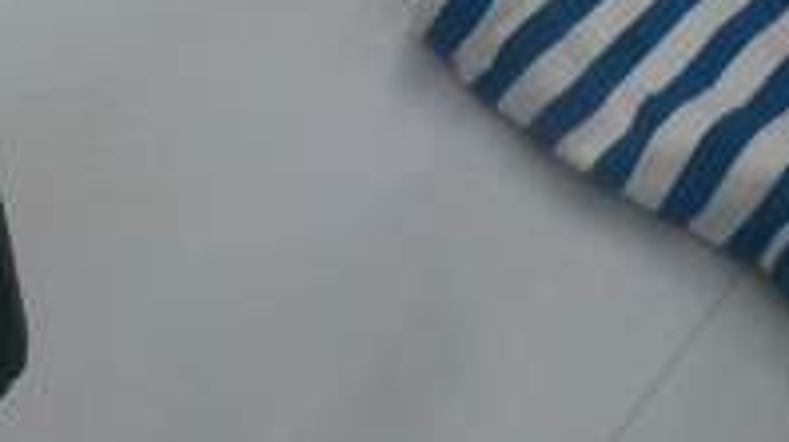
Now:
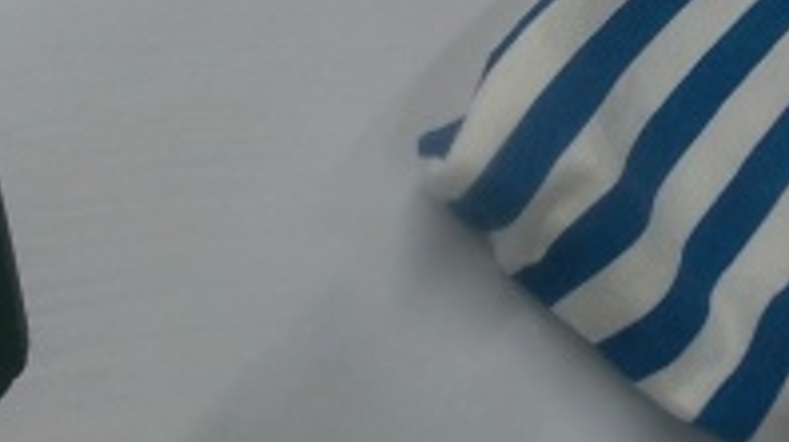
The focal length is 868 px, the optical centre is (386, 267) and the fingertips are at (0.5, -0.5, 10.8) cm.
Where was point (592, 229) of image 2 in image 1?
[525, 37]
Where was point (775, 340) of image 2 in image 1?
[647, 120]
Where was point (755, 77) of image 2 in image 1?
out of view
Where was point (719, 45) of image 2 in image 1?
out of view
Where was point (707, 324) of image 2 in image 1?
[603, 108]
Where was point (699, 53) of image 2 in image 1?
out of view
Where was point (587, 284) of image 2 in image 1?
[521, 78]
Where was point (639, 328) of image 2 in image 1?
[555, 104]
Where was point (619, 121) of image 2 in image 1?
out of view
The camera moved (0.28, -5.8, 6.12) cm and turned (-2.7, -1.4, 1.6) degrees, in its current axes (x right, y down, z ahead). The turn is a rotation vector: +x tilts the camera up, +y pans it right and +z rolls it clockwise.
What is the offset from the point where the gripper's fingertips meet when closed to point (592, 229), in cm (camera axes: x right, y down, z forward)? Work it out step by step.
Match in image 1: (525, 37)
Lens distortion: small
Corrected for the turn = (525, 37) rotated by (2.7, 1.4, -1.6) degrees = (542, -13)
Shift in y = -13 - 229 = -242 px
Pixels from centre = -13 - 267 = -280 px
Depth = (focal length * move down - pixels from centre * move ahead) / shift = (868 * (-5.8) - (-280) * 6.12) / (-242) = (-5034.4 - (-1713.6)) / (-242) = -3320.8 / (-242) = 13.7 cm
Right of the camera = (x - centre x) * depth / focal length = (592 - 386) * 13.7 / 868 = 3.3 cm
Down from the camera = (y - centre y) * depth / focal length = (229 - 267) * 13.7 / 868 = -0.6 cm
From the fingertips = (right, down, depth) - fingertips = (3.3, -0.6, 13.7) - (0.5, -0.5, 10.8) = (2.8, -0.1, 2.9) cm
Would the fingertips close on that exact spot? no
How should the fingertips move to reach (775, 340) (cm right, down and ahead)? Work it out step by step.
Match in image 1: (647, 120)
Lens distortion: small
Corrected for the turn = (647, 120) rotated by (2.7, 1.4, -1.6) degrees = (668, 69)
Shift in y = 69 - 340 = -271 px
Pixels from centre = 69 - 267 = -198 px
Depth = (focal length * move down - pixels from centre * move ahead) / shift = (868 * (-5.8) - (-198) * 6.12) / (-271) = (-5034.4 - (-1211.76)) / (-271) = -3822.64 / (-271) = 14.1 cm
Right of the camera = (x - centre x) * depth / focal length = (775 - 386) * 14.1 / 868 = 6.3 cm
Down from the camera = (y - centre y) * depth / focal length = (340 - 267) * 14.1 / 868 = 1.2 cm
From the fingertips = (right, down, depth) - fingertips = (6.3, 1.2, 14.1) - (0.5, -0.5, 10.8) = (5.8, 1.7, 3.3) cm
Would the fingertips close on that exact spot? no
